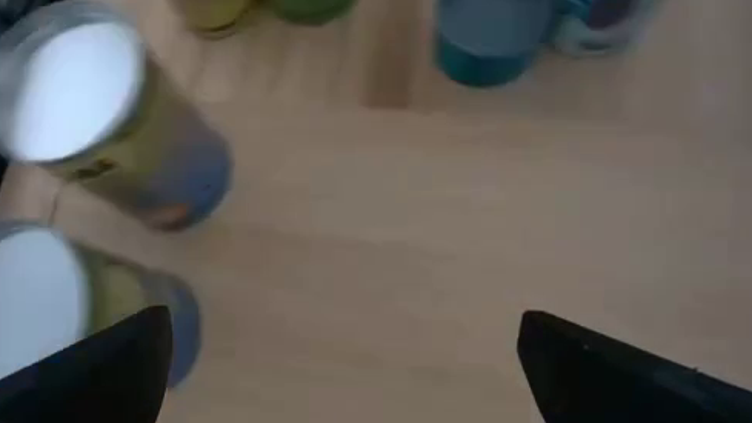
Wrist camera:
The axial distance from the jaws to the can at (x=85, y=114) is 8.9 cm.
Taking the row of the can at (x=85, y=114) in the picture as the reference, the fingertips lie below it.
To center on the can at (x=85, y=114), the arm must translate left.
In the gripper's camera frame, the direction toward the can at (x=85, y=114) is up.
